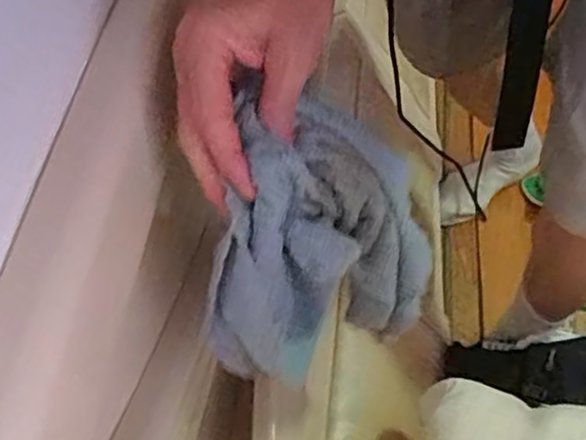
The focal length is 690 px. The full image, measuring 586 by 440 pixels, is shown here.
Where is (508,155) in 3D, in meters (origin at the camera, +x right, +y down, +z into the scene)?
(0.362, -0.108, 1.151)

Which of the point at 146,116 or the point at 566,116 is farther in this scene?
the point at 566,116

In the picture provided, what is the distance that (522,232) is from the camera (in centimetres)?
115.5

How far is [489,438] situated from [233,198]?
29.5 cm

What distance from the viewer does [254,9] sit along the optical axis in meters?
0.345

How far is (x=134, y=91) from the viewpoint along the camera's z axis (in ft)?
1.216

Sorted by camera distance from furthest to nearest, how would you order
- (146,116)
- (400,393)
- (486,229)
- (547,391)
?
1. (486,229)
2. (547,391)
3. (400,393)
4. (146,116)

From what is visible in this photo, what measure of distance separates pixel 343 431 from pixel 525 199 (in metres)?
0.693

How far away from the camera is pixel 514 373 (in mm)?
800

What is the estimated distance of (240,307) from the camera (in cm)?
37.0

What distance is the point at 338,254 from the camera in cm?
35.9

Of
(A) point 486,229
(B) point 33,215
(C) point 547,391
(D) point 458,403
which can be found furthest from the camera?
(A) point 486,229

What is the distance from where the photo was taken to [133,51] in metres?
0.382

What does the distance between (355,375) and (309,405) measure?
0.074 metres

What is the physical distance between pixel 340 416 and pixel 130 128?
37.1cm

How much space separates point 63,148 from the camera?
347 mm

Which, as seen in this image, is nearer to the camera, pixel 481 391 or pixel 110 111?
pixel 110 111

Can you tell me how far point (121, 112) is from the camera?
35.8 cm

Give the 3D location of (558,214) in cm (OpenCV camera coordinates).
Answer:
(22.5, -0.5, 57.8)

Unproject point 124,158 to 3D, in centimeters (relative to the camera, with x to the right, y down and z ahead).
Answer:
(-8.6, -3.1, 35.2)

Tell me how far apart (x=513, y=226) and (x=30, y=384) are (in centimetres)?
101.7

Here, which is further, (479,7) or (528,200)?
(528,200)

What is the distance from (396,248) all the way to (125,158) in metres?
0.168
